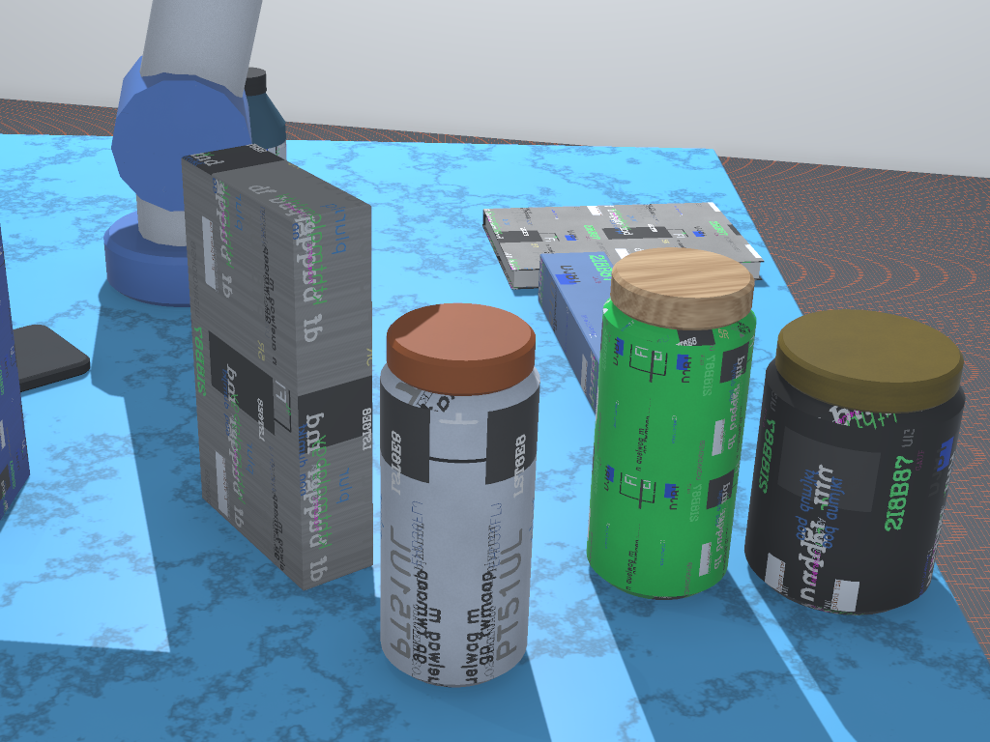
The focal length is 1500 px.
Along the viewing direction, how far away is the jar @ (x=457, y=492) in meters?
0.585
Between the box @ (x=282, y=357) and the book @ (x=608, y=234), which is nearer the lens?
box
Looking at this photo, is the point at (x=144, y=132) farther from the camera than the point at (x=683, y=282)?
Yes.
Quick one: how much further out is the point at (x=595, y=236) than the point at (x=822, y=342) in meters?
0.409
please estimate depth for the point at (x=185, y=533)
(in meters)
0.734
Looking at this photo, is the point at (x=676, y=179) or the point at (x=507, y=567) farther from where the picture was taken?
point at (x=676, y=179)
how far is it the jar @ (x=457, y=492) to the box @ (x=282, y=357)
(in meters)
0.115
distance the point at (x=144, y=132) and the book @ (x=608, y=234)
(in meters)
0.340
